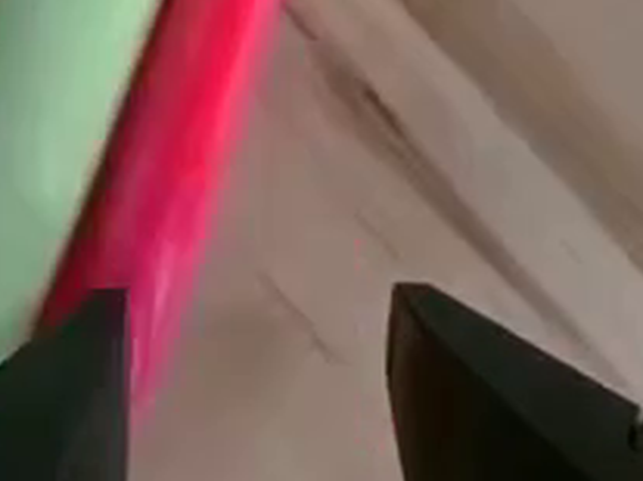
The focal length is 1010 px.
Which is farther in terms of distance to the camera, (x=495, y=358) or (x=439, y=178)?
(x=439, y=178)

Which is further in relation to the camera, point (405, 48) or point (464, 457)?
point (405, 48)

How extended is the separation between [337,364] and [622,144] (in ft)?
0.141

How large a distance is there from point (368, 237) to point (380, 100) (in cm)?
1.7

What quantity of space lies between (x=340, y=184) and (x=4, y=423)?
5.8cm

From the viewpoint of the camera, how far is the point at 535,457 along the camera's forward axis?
2.98 inches

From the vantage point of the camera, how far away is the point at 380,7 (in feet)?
0.368

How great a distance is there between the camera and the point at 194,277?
0.124 meters

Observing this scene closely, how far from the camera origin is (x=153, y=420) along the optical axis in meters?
0.132

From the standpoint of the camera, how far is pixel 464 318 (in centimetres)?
10.0

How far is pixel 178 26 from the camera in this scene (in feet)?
0.340

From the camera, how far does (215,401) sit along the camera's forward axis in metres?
0.131

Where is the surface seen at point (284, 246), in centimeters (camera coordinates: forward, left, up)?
(12.3, 0.5, -0.1)

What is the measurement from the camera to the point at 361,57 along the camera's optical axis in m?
0.114

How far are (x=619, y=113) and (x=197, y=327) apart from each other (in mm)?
56

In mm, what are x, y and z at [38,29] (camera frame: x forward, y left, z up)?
(96, 28, 21)

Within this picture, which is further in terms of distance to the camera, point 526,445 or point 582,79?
point 582,79

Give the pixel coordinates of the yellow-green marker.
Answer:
(66, 1)
